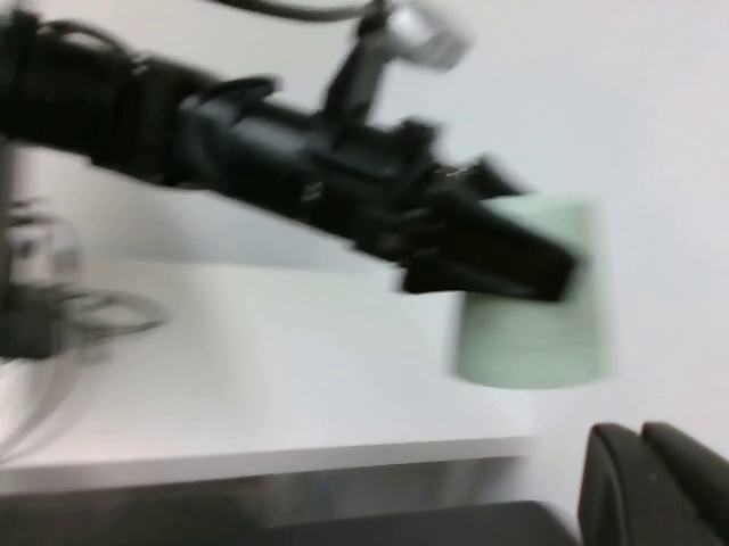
Between point (509, 168) and point (313, 55), the more distant from the lens is point (313, 55).
The camera's distance to point (727, 420) comes out to 663 mm.
The distance from point (681, 455) to point (313, 72) is 1019 mm.
Judging by eye, point (313, 72) is 1052 mm from the camera.
The range from the camera to point (680, 489) is 90 mm.
